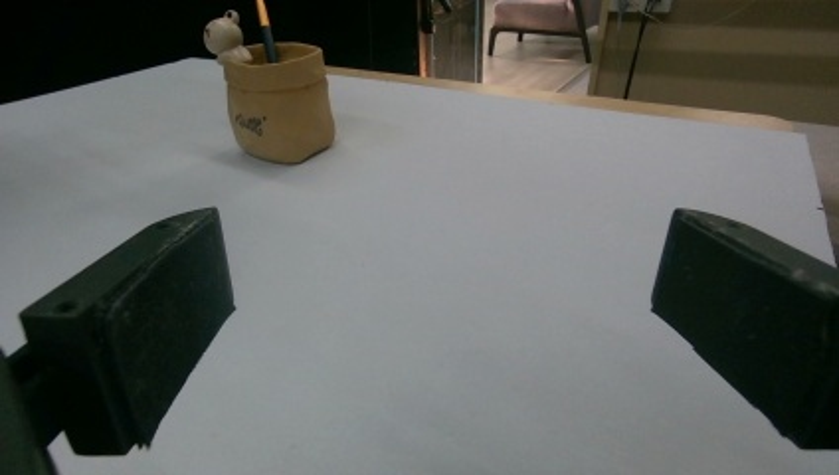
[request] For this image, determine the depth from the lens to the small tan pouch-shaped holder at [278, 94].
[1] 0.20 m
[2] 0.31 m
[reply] [2] 0.31 m
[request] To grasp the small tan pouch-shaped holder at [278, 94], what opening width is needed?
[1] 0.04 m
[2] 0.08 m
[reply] [2] 0.08 m
